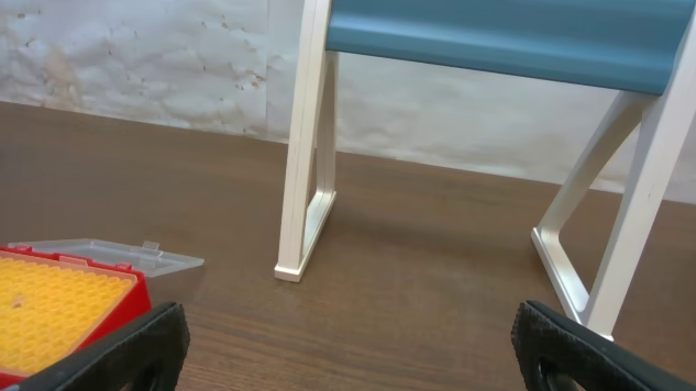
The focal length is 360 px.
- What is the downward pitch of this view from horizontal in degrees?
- roughly 30 deg
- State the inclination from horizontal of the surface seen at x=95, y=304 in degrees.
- roughly 5 deg
